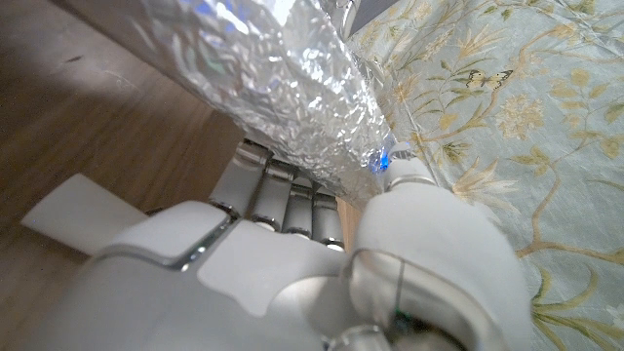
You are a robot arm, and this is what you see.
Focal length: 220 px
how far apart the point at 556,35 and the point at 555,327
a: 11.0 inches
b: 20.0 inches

b

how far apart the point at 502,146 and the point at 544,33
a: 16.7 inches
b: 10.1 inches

b

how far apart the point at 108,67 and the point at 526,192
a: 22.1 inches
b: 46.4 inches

a

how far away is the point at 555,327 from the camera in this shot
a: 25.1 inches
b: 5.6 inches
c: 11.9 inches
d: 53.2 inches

c

